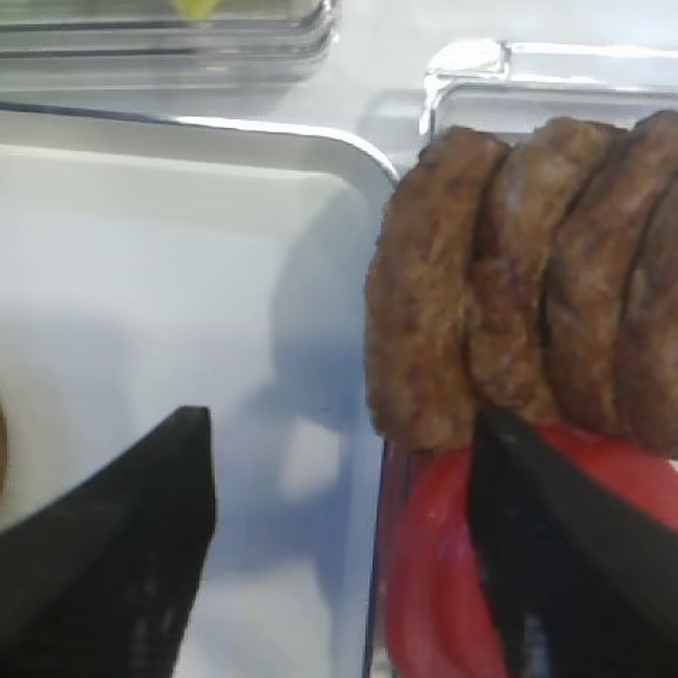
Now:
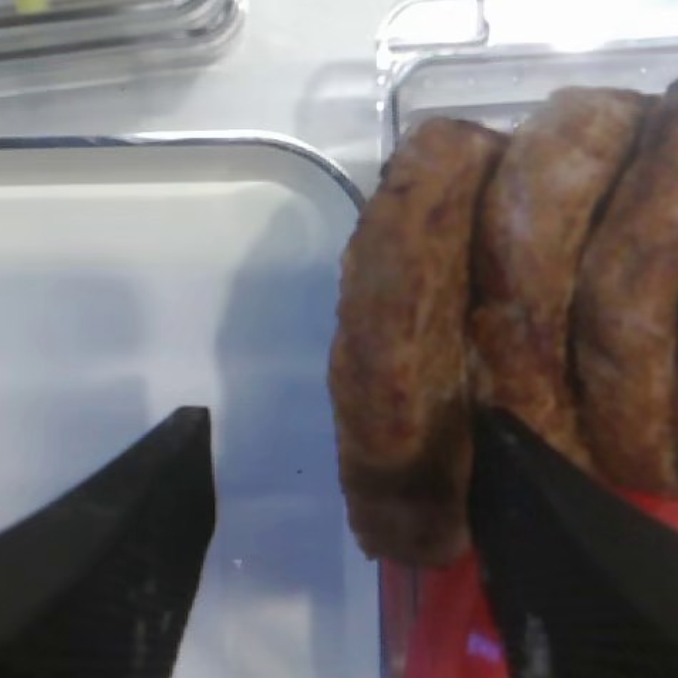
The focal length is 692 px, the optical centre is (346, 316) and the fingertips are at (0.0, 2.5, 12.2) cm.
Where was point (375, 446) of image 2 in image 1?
[392, 335]
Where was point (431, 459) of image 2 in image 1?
[430, 355]
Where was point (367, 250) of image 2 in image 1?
[402, 203]
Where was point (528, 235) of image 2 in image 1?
[517, 209]
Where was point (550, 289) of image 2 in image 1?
[530, 249]
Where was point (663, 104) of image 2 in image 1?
[628, 134]
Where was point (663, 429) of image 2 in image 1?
[605, 368]
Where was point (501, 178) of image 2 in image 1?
[504, 171]
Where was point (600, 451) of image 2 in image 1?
[558, 385]
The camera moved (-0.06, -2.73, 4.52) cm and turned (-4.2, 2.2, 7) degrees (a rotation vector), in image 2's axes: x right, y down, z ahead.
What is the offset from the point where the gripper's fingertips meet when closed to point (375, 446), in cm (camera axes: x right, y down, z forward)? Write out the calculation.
Same point in image 1: (392, 335)
Lens distortion: small
Corrected for the turn = (392, 335) rotated by (4.2, -2.2, -7) degrees = (364, 280)
Shift in y = 280 - 446 = -166 px
Pixels from centre = 280 - 316 = -36 px
Depth = (focal length * move down - pixels from centre * move ahead) / shift = (692 * (-2.73) - (-36) * 4.52) / (-166) = (-1889.16 - (-162.72)) / (-166) = -1726.44 / (-166) = 10.4 cm
Right of the camera = (x - centre x) * depth / focal length = (375 - 346) * 10.4 / 692 = 0.4 cm
Down from the camera = (y - centre y) * depth / focal length = (446 - 316) * 10.4 / 692 = 2.0 cm
Offset = (right, down, depth) - fingertips = (0.4, 2.0, 10.4) - (0.0, 2.5, 12.2) = (0.4, -0.5, -1.8) cm
Would closing now pinch that exact spot? maybe
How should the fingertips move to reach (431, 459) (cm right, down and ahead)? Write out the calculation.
Same point in image 1: (430, 355)
Lens distortion: small
Corrected for the turn = (430, 355) rotated by (4.2, -2.2, -7) degrees = (404, 295)
Shift in y = 295 - 459 = -164 px
Pixels from centre = 295 - 316 = -21 px
Depth = (focal length * move down - pixels from centre * move ahead) / shift = (692 * (-2.73) - (-21) * 4.52) / (-164) = (-1889.16 - (-94.92)) / (-164) = -1794.24 / (-164) = 10.9 cm
Right of the camera = (x - centre x) * depth / focal length = (431 - 346) * 10.9 / 692 = 1.3 cm
Down from the camera = (y - centre y) * depth / focal length = (459 - 316) * 10.9 / 692 = 2.3 cm
Offset = (right, down, depth) - fingertips = (1.3, 2.3, 10.9) - (0.0, 2.5, 12.2) = (1.3, -0.2, -1.3) cm
Would closing now pinch that exact spot? yes
